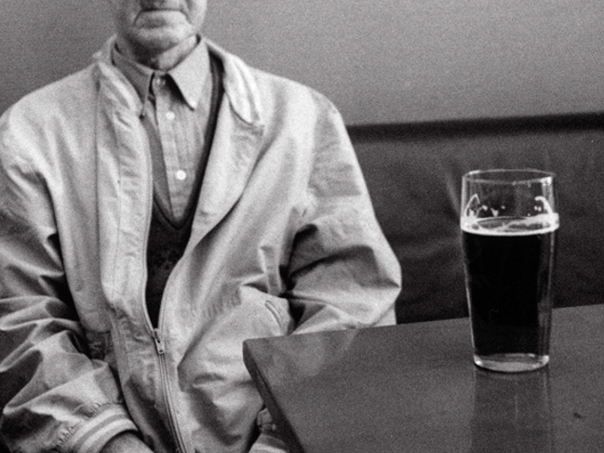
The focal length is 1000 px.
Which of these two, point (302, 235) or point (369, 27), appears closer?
point (302, 235)

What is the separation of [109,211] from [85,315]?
156 millimetres

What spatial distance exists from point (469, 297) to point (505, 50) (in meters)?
1.21

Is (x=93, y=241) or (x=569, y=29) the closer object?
(x=93, y=241)

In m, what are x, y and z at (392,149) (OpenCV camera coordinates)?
(0.16, -0.13, 1.71)

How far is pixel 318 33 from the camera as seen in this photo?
194cm

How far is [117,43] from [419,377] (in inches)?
34.8

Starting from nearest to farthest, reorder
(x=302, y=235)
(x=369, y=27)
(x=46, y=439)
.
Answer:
1. (x=46, y=439)
2. (x=302, y=235)
3. (x=369, y=27)

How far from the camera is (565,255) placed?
69.4 inches

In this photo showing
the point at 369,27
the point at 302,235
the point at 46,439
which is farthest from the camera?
the point at 369,27

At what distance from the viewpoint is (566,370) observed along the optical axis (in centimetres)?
91

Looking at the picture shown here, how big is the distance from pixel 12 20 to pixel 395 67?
739mm

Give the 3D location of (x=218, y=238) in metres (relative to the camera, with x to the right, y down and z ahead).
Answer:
(-0.12, 0.02, 1.46)

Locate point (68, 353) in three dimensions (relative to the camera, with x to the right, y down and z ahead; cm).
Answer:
(-32, 17, 136)

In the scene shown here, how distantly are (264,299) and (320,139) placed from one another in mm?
285

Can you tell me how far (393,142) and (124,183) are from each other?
506mm

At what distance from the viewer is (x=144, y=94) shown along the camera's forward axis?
4.95 feet

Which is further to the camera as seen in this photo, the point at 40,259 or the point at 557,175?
the point at 557,175

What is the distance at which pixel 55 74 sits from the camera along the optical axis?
1.85 meters

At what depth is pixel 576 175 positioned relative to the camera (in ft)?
5.81

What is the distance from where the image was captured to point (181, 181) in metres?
1.49

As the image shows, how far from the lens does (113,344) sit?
142cm

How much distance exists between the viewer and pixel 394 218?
5.58ft
